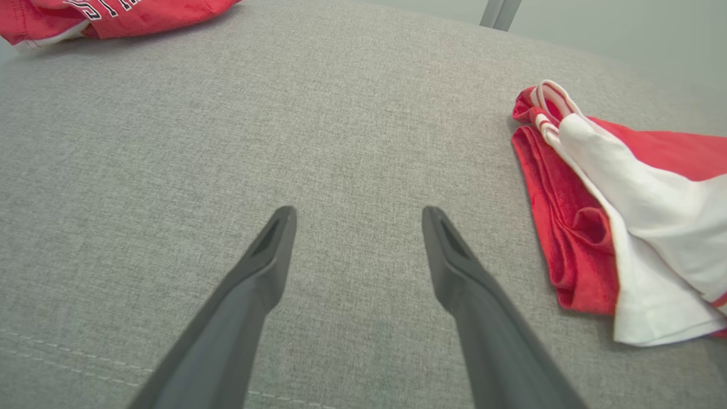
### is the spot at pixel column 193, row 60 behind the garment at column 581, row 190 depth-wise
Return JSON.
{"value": true}

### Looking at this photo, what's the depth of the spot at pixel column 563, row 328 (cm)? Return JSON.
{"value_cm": 15.7}

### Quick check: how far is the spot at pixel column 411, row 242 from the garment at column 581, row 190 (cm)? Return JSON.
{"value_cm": 10.2}

